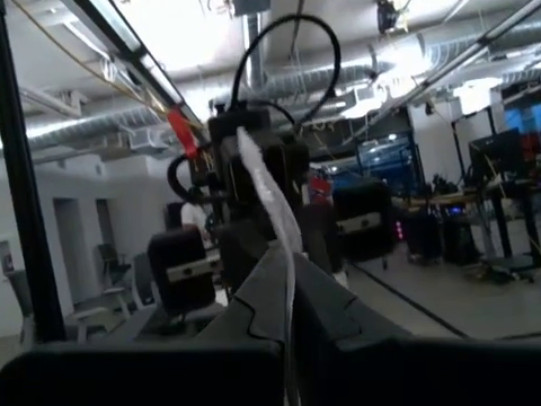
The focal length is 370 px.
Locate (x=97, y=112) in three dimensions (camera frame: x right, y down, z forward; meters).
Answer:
(-1.941, -1.017, 3.963)

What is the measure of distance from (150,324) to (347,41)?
12.665ft

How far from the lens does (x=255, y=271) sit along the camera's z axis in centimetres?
8.6

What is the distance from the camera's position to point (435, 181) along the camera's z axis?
4470mm

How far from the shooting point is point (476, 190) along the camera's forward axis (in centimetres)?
385.2

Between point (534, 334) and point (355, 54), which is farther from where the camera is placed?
point (355, 54)

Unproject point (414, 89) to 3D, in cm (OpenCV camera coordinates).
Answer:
(186.2, -147.7, 490.8)

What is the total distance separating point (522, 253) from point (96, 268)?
501.2cm

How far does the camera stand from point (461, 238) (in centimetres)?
398.2

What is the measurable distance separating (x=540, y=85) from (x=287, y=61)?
3436 millimetres

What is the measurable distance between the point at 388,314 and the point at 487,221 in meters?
1.49

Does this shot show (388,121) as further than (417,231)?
Yes

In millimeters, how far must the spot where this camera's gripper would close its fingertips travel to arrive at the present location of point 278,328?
46

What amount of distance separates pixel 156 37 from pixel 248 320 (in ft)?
11.24

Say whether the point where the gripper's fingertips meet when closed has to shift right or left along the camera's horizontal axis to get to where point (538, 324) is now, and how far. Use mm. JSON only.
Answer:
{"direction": "right", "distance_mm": 1869}

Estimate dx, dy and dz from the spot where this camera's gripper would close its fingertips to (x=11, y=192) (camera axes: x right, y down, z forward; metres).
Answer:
(-0.463, -0.038, 0.506)

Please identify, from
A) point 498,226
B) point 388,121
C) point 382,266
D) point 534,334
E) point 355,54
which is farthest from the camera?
point 388,121

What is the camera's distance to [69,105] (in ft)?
12.38

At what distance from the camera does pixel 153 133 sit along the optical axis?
4.81 m

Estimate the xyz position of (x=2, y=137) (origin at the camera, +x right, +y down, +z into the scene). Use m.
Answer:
(-0.475, -0.117, 0.612)

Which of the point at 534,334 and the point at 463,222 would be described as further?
the point at 463,222

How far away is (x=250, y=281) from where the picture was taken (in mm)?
81

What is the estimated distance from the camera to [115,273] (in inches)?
188.92

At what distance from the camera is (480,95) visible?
16.906 ft

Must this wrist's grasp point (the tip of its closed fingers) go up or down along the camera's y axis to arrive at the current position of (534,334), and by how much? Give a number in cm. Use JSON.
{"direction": "down", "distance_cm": 85.8}

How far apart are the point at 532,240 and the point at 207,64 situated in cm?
372.3

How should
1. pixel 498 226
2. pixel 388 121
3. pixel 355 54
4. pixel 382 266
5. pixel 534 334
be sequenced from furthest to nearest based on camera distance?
pixel 388 121, pixel 382 266, pixel 355 54, pixel 498 226, pixel 534 334
